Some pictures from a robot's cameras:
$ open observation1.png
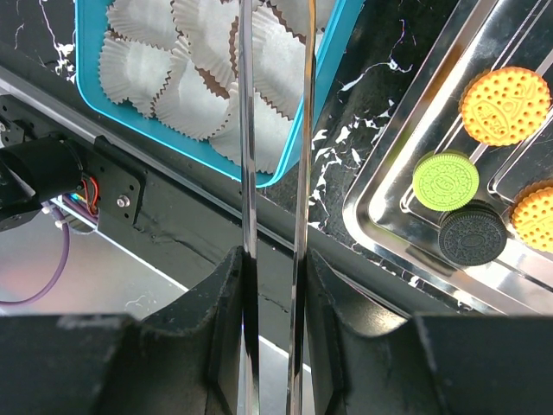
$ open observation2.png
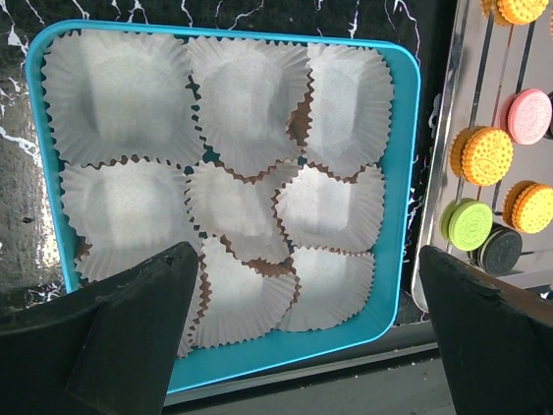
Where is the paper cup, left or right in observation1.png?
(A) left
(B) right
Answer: A
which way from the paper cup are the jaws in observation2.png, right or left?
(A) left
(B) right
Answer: B
